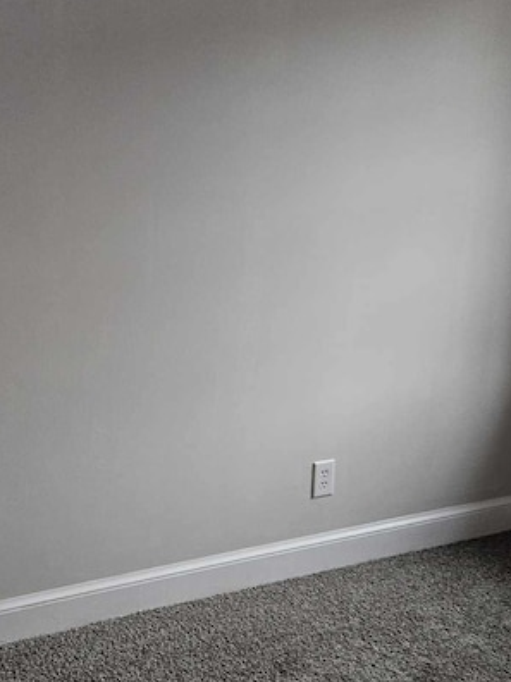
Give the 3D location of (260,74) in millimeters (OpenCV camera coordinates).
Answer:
(13, -797, 3023)

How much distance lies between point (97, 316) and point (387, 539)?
1.41 m

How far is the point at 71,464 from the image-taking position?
118 inches

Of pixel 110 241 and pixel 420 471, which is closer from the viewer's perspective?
pixel 110 241

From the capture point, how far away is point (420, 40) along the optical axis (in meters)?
3.27

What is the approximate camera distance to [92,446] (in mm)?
3021

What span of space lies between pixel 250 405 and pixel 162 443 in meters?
0.32

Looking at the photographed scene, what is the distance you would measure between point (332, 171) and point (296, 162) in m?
0.14

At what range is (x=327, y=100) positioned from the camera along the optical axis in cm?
315

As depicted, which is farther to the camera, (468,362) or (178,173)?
(468,362)

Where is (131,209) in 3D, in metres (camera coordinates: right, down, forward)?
(-0.36, -0.38, 2.92)

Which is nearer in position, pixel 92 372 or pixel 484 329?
pixel 92 372

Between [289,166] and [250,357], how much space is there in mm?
614

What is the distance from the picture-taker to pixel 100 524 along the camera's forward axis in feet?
10.1

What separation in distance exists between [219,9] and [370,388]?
1350 mm

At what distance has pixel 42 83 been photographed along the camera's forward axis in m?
2.71

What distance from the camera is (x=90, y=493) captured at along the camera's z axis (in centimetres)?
305

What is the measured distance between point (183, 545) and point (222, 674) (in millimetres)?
509

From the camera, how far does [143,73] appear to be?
2849mm

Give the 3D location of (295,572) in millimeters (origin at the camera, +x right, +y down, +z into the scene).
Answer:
(134, 798, 3468)

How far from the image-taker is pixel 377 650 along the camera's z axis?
9.89ft
